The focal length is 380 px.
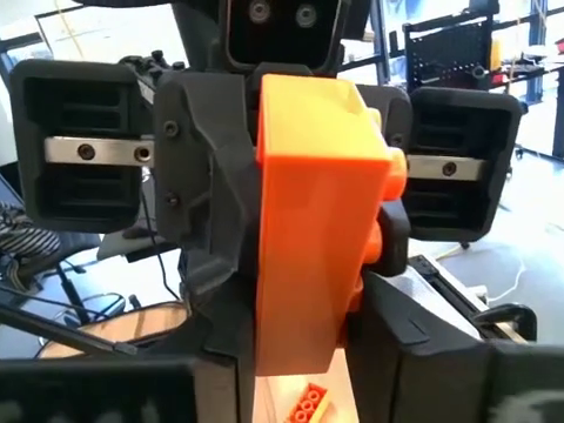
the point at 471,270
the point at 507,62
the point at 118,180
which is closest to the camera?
the point at 118,180

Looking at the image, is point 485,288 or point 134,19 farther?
point 134,19

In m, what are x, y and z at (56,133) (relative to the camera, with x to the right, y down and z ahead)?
(-0.080, -0.028, 0.130)

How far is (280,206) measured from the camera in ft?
0.222

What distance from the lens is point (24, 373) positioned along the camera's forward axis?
3.4 centimetres

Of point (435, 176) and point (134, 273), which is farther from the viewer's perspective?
point (134, 273)

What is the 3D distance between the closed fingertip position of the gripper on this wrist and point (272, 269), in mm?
34

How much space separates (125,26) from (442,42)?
2324mm

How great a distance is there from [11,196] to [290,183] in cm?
366.5

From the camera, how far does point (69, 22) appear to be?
2799 millimetres

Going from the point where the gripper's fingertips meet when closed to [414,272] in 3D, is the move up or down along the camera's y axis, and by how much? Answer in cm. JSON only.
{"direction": "down", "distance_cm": 8.2}

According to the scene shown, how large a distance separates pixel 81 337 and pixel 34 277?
139.4cm

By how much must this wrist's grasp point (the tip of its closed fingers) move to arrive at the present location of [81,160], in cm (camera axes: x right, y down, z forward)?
(-7.6, -3.7, 2.2)

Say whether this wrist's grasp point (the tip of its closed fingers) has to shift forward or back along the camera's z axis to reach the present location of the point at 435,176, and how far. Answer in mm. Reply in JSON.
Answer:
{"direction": "forward", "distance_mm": 52}

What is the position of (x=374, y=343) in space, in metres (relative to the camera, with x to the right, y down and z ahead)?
(0.017, 0.025, 0.073)

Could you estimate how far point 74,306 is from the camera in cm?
194.6

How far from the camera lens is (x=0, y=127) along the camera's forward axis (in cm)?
300.1

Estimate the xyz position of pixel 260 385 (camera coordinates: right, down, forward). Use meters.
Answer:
(-0.032, 0.254, 0.552)

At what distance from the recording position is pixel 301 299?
8.2cm

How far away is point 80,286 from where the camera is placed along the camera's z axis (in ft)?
6.884

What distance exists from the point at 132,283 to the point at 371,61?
3.137 m

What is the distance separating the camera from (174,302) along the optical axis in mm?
780

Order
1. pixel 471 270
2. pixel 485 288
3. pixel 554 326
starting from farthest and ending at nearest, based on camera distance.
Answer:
pixel 471 270 > pixel 485 288 > pixel 554 326

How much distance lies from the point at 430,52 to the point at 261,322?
7.831ft

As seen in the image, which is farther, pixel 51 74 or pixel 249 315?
pixel 51 74

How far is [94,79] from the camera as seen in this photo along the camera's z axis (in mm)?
127
